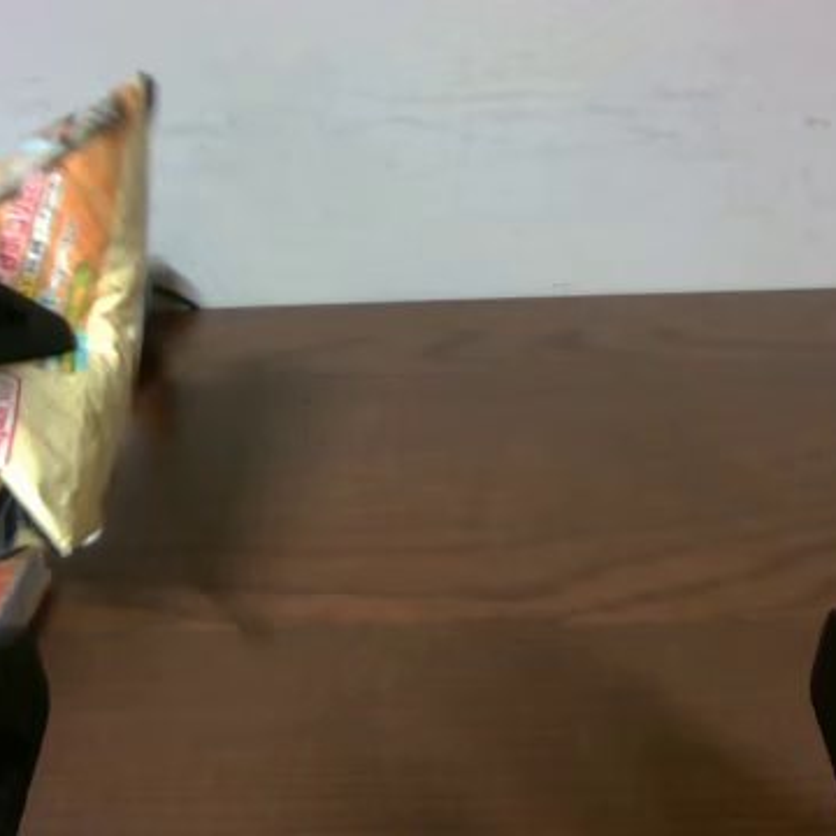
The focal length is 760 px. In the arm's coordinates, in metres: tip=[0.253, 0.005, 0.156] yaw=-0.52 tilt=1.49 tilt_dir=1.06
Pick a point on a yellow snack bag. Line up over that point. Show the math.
Yellow snack bag: pixel (47, 426)
Spot straight below the gripper: below the image
Error right in the image ≈ -0.129 m
Error up in the image ≈ 0.152 m
Image right, in the arm's axes = (cos(yaw), sin(yaw)) = (cos(-0.52), sin(-0.52)) = (0.868, -0.497)
Image up, in the arm's axes = (-sin(yaw), cos(yaw)) = (0.497, 0.868)
Move = error right * image right + error up * image up = -0.129 * (0.868, -0.497) + 0.152 * (0.497, 0.868) = (-0.036, 0.196) m
Goal = tip + move = (0.253, 0.005) + (-0.036, 0.196) = (0.217, 0.201) m
Length of the move = sqrt((-0.036)^2 + 0.196^2) = 0.199 m
Lined up to begin with (within 0.02 m)? 0.199 >= 0.02, so no
